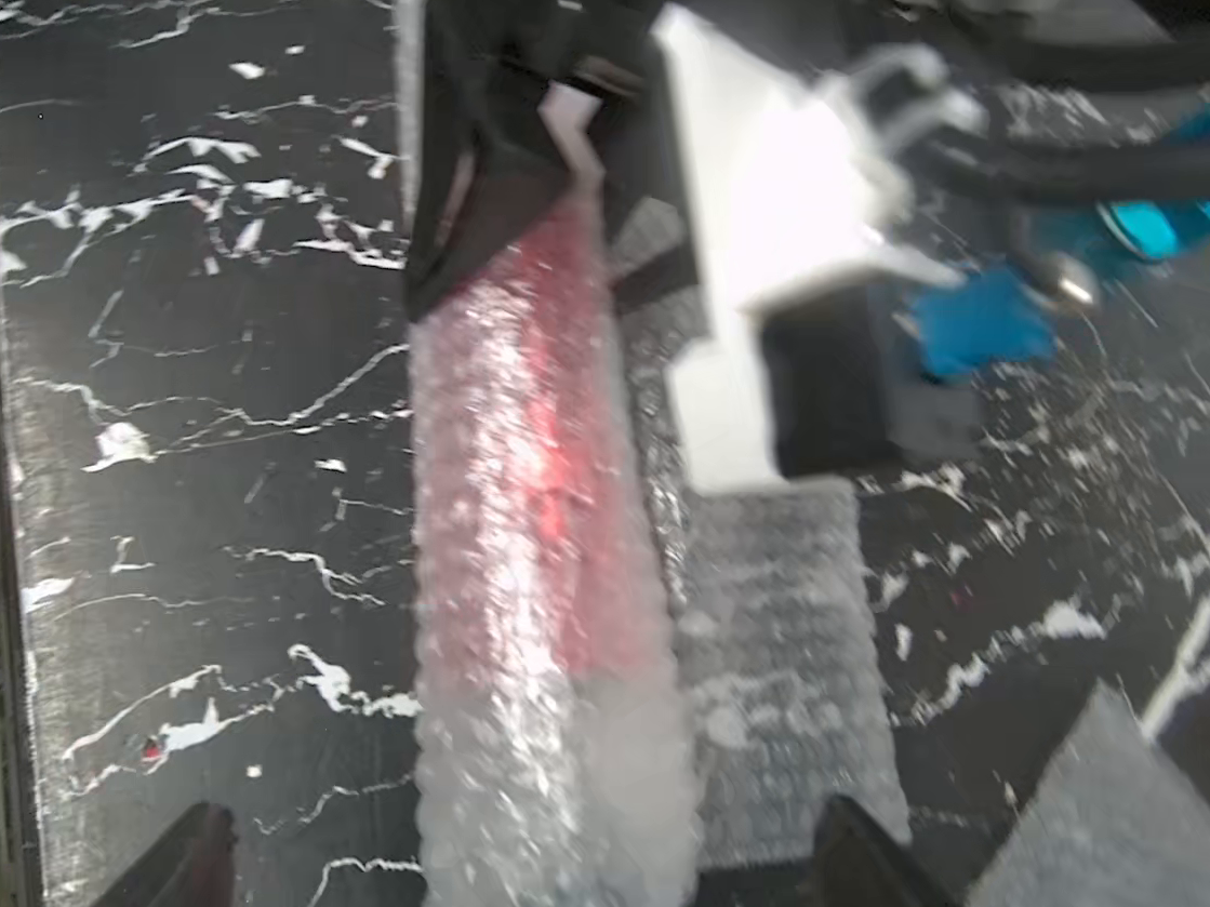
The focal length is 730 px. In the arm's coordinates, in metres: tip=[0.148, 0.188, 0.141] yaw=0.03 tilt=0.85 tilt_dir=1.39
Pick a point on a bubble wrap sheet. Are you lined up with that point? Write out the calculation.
Bubble wrap sheet: pixel (559, 789)
Going straight down, the gripper lands at: (444, 782)
Error right in the picture ≈ 0.024 m
Error up in the picture ≈ -0.001 m
Picture right, in the arm's axes = (cos(yaw), sin(yaw)) = (cos(0.03), sin(0.03)) = (1.000, 0.030)
Picture up, in the arm's axes = (-sin(yaw), cos(yaw)) = (-0.030, 1.000)
Move = error right × picture right + error up × picture up = 0.024 × (1.000, 0.030) + (-0.001) × (-0.030, 1.000) = (0.024, 0.000) m
Goal = tip + move = (0.148, 0.188) + (0.024, 0.000) = (0.172, 0.188) m
Distance to move = √(0.024² + 0.000²) = 0.024 m
Lined up (within 0.02 m)? 0.024 ≥ 0.02, so no
